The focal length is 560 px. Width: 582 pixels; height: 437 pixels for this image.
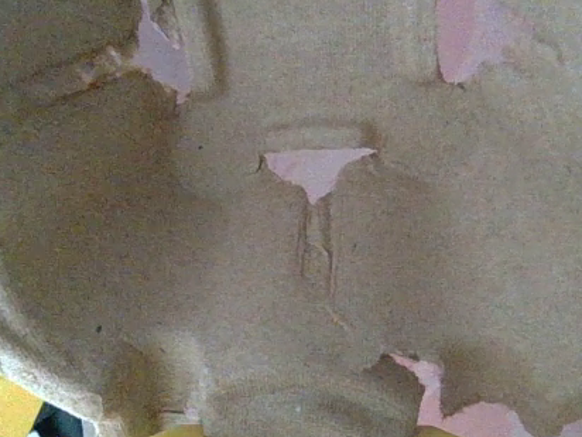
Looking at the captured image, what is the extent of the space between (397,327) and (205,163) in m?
0.046

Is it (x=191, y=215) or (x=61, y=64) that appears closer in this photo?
(x=61, y=64)

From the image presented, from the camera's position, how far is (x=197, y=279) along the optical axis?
94 millimetres

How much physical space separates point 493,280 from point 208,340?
0.047 m

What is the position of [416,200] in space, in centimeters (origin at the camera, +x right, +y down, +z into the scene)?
(2.2, -0.3, 9.8)

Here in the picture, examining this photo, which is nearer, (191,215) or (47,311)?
(47,311)

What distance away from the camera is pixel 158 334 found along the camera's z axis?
0.292 feet

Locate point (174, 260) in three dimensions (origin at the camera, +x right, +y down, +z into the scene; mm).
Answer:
(-20, 7, 95)

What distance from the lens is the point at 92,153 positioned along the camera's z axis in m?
0.086

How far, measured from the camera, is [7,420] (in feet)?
0.706

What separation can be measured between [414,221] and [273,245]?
2.5cm

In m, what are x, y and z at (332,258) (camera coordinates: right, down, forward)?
(0.007, 0.007, 0.095)

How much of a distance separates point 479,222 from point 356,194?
22 mm

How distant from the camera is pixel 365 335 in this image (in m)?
0.089

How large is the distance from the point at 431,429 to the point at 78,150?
0.227ft

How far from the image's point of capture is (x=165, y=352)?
9.0cm

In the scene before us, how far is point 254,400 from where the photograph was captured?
0.264 feet

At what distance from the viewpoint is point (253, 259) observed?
0.097m

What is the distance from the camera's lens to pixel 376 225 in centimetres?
9.7

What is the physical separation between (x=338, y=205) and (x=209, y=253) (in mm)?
24
